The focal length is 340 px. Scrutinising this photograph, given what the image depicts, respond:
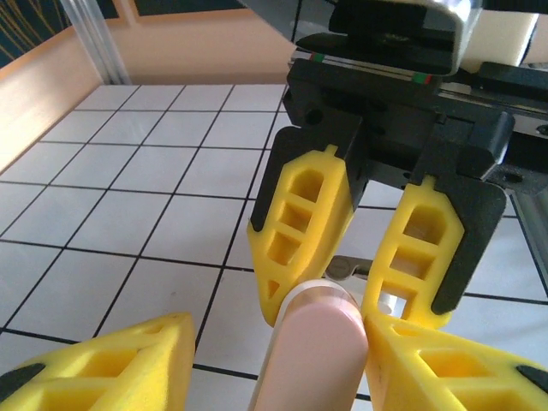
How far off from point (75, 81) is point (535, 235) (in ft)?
2.526

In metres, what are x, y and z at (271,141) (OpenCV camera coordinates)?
(-0.002, -0.096, 0.497)

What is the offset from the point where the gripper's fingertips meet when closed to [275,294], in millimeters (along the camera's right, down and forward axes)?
(0, -4, 23)

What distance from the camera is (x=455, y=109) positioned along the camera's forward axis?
9.7cm

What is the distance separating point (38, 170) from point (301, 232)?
544 millimetres

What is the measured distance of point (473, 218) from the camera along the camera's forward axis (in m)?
0.092

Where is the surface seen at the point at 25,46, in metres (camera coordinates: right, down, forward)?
(-0.406, -0.264, 0.551)

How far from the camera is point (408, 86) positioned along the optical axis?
0.103m

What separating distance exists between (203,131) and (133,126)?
0.133 m

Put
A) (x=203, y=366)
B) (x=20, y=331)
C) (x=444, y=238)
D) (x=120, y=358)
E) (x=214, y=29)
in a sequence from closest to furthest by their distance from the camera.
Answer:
(x=120, y=358)
(x=444, y=238)
(x=203, y=366)
(x=20, y=331)
(x=214, y=29)

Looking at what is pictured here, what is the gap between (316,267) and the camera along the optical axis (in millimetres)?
118

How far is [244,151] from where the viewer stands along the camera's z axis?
488mm

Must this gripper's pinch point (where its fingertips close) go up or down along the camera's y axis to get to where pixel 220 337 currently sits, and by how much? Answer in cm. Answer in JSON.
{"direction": "down", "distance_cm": 8.2}

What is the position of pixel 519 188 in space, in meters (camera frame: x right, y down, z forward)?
(0.090, -0.007, 0.122)

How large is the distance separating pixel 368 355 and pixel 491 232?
0.154ft

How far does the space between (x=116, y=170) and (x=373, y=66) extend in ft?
1.511

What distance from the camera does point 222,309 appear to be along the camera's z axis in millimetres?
321

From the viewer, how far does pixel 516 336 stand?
274 mm

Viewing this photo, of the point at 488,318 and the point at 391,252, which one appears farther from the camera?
the point at 488,318

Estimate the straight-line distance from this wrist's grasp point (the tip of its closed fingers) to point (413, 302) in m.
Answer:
0.041

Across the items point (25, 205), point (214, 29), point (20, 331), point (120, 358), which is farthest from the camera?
point (214, 29)

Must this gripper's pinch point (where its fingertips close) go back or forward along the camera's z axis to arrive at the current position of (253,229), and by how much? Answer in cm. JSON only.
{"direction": "forward", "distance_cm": 2.8}

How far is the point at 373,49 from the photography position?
11.4 centimetres

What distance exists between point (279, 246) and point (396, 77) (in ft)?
0.219

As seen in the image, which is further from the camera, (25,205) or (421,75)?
(25,205)

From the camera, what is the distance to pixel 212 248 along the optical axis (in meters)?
0.372

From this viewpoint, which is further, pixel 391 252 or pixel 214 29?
pixel 214 29
